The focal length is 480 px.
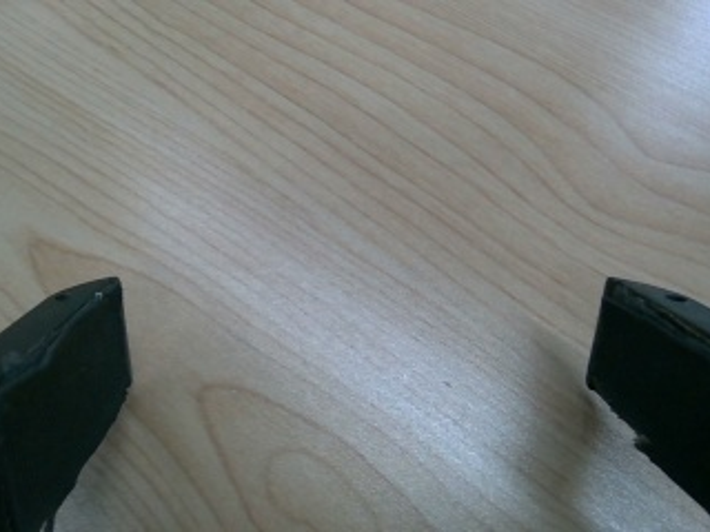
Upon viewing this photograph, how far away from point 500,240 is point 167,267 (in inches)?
3.14

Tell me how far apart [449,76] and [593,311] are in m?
0.077

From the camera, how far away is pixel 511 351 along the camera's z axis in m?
0.107

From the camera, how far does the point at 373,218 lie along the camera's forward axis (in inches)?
4.73

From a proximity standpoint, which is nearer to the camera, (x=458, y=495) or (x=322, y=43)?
(x=458, y=495)

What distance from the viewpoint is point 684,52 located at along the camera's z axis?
0.506 ft

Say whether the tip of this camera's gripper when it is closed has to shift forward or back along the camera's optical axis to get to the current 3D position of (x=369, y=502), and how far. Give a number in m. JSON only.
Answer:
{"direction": "back", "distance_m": 0.021}

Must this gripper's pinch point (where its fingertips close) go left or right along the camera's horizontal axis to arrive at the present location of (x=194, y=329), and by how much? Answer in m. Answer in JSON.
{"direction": "left", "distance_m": 0.035}

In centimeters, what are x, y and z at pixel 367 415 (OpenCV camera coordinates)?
(0.2, 3.0, 9.9)

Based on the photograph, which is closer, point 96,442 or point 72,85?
point 96,442

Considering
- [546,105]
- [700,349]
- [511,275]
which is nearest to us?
[700,349]

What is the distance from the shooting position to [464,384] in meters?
0.103

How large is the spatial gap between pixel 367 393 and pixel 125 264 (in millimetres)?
63

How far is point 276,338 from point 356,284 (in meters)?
0.022

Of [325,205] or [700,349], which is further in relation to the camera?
[325,205]

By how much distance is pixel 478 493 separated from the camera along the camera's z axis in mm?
94

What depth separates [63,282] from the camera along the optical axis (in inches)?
4.19

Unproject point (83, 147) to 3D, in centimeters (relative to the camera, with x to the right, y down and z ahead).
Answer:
(-7.3, -3.2, 12.4)

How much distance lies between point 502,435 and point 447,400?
0.041 feet

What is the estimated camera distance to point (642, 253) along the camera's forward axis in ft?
0.396

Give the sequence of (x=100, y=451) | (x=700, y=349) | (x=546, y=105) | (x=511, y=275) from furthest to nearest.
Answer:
(x=546, y=105) > (x=511, y=275) > (x=100, y=451) > (x=700, y=349)

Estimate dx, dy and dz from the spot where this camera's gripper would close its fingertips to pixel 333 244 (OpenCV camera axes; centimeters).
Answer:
(-0.4, -1.1, 0.3)

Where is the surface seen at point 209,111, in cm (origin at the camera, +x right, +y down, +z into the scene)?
(-4.1, -4.3, 13.2)

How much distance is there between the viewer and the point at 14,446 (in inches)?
2.08

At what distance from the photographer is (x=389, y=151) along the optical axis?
130 mm

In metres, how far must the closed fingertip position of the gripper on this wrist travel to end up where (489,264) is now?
0.033

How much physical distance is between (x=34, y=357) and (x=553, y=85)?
0.479ft
